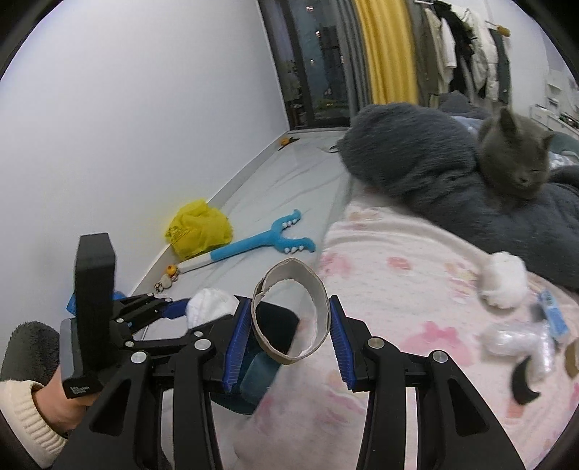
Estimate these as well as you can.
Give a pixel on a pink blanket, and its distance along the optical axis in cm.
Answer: (398,289), 20.5 cm
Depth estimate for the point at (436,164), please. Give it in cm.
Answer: 22.8 cm.
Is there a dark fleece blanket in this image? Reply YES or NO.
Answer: YES.
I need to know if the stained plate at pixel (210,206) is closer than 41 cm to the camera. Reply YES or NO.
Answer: This image doesn't seem to have a stained plate in it.
